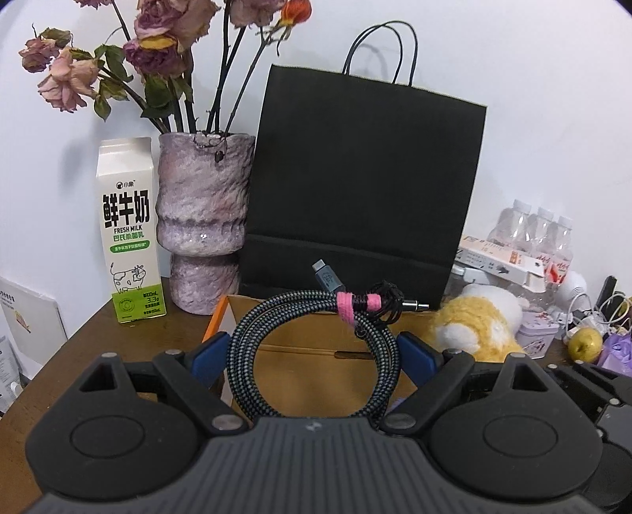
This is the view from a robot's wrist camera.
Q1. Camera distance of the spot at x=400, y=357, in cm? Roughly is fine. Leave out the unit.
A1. 14

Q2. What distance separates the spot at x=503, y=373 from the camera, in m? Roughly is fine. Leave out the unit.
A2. 0.08

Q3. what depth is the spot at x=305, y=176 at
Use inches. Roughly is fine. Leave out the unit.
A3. 12

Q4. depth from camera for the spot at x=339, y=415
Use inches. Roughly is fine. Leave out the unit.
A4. 11

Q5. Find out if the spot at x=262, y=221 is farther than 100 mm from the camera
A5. Yes.

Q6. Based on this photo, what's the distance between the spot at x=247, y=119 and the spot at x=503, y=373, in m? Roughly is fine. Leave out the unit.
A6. 0.44

